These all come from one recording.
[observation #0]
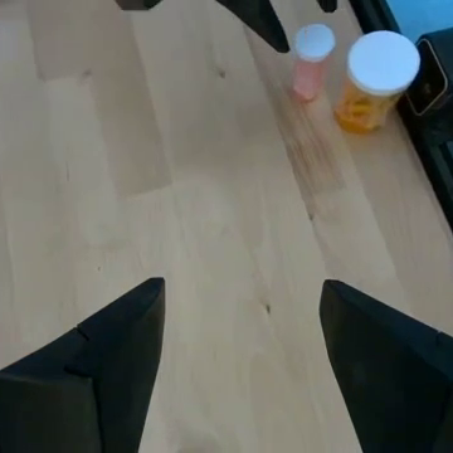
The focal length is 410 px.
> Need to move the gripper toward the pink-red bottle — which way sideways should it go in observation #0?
right
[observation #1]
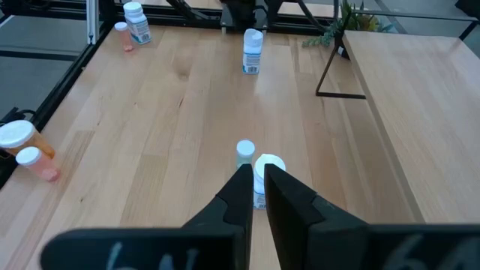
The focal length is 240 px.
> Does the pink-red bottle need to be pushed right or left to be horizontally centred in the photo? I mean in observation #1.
right
